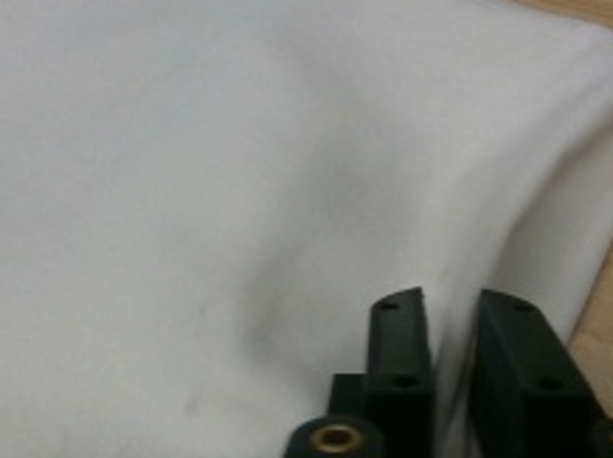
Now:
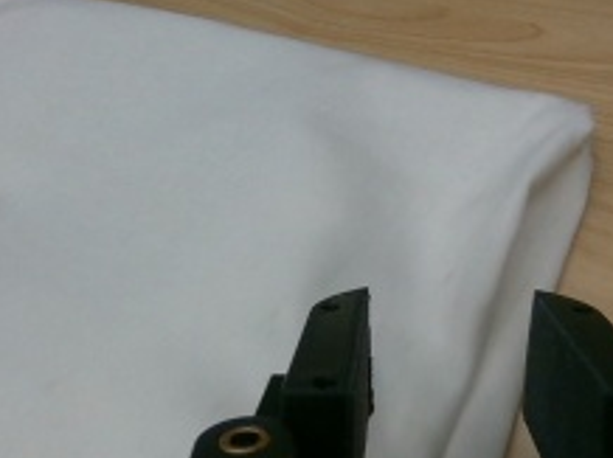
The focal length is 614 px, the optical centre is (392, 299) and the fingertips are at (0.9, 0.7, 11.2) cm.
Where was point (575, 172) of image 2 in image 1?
out of view
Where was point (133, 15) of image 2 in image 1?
out of view
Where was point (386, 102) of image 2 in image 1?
[379, 14]
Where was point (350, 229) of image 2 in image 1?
[316, 191]
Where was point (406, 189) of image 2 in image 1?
[395, 141]
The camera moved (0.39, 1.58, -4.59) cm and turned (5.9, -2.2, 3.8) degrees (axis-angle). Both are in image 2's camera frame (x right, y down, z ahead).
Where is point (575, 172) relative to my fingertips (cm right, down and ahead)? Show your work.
Match in image 1: out of view, so can't triangulate
Estimated depth ≈ 17.8 cm
Right of the camera = (x − centre x) × depth ÷ focal length = (575 − 392) × 17.8 ÷ 614 = 5.3 cm
Down from the camera = (y − centre y) × depth ÷ focal length = (172 − 299) × 17.8 ÷ 614 = -3.7 cm
From the fingertips = (right, down, depth) − fingertips = (5.3, -3.7, 17.8) − (0.9, 0.7, 11.2) = (4.4, -4.4, 6.6) cm
Is that point where the fingertips would close? no
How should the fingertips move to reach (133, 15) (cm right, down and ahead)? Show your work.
Match in image 1: out of view, so can't triangulate
Estimated depth ≈ 26.1 cm
Right of the camera ≈ -11.1 cm
Down from the camera ≈ -12.2 cm
From the fingertips = (right, down, depth) − fingertips = (-11.1, -12.2, 26.1) − (0.9, 0.7, 11.2) = (-12.0, -12.9, 14.9) cm
Is that point where the fingertips would close? no
